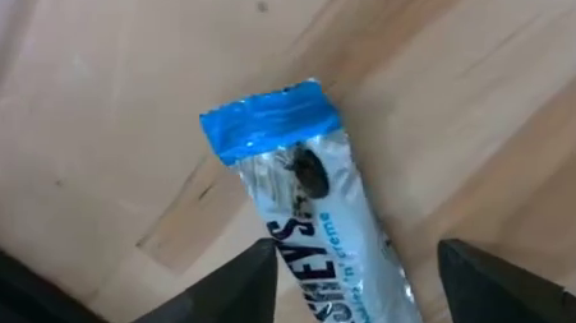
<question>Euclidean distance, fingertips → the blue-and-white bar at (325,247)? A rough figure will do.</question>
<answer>2 cm.</answer>
